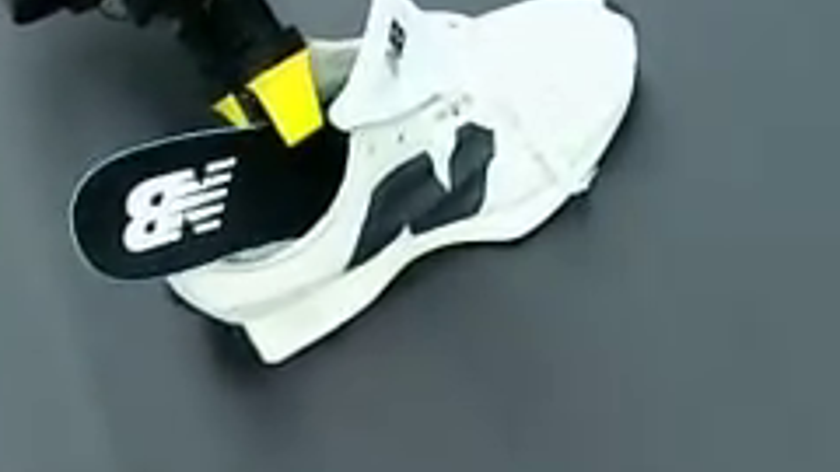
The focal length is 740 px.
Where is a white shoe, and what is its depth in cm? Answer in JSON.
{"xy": [484, 120], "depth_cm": 35.7}
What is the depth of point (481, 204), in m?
0.38
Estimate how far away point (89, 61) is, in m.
0.53
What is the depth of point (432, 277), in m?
0.41
